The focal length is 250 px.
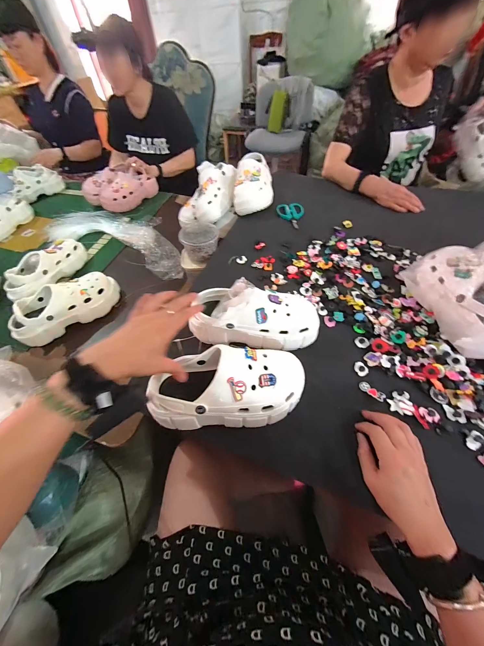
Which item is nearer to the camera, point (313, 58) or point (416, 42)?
point (416, 42)

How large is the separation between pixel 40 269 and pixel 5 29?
1263 mm

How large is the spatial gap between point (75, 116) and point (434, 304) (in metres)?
1.858

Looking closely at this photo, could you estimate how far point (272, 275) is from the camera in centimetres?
62.8

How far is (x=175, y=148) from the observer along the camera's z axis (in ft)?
3.964

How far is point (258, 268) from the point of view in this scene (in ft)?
2.113

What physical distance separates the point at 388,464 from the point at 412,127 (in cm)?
110.0

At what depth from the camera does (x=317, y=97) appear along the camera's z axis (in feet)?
6.279

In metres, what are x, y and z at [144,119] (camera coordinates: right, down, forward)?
(-0.462, -0.962, 1.129)

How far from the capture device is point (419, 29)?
2.242ft

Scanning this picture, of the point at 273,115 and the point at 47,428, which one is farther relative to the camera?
the point at 273,115

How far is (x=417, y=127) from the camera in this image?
2.876 ft

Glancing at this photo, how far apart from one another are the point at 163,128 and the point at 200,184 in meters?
0.624

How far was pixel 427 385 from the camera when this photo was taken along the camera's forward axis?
1.471ft

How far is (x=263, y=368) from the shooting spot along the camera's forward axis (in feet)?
1.294

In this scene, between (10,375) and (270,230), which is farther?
(270,230)

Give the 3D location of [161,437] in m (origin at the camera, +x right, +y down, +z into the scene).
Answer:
(-0.210, 0.292, 0.653)

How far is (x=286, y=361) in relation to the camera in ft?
1.360

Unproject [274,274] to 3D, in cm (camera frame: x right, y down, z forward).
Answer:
(8.1, -12.5, 63.1)

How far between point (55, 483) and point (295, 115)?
2553 millimetres

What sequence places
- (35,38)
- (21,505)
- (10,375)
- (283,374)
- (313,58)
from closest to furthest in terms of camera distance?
(21,505) → (283,374) → (10,375) → (35,38) → (313,58)

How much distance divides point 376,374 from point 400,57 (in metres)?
0.996

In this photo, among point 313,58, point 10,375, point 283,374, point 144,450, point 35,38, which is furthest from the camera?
point 313,58
